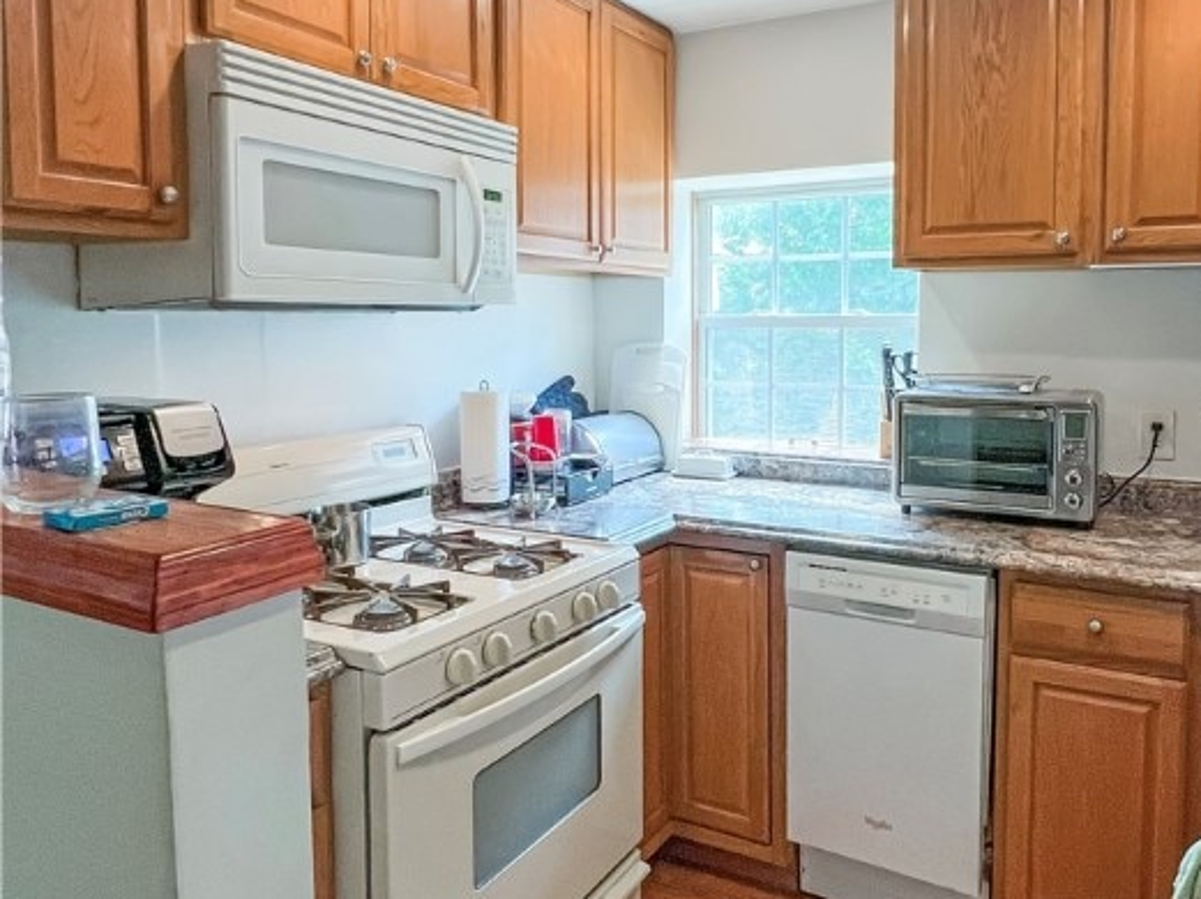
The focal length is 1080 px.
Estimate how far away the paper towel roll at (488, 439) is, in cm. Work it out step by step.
Endpoints: (485, 384), (484, 509)
True span ≈ 31.7 cm
Span in the image = √((485 − 484)² + (509 − 384)²) = 125 px
Depth = focal length × true span ÷ span in the image = 1080 × 31.7 ÷ 125 = 273.9 cm
